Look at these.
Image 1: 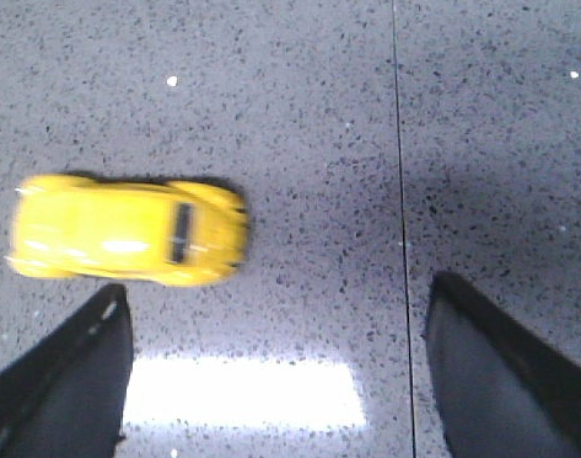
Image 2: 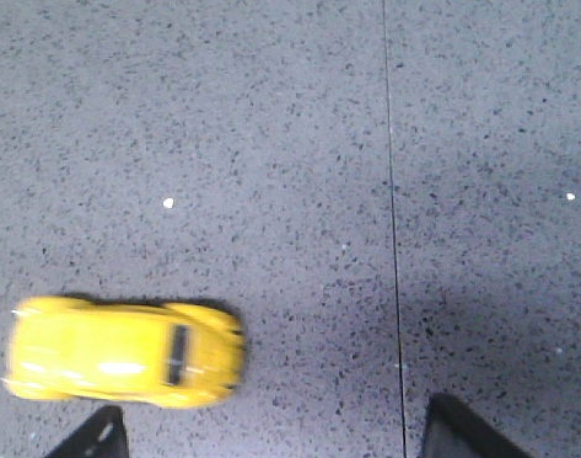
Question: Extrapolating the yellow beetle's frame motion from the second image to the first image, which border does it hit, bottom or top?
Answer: top

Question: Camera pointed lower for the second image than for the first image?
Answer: no

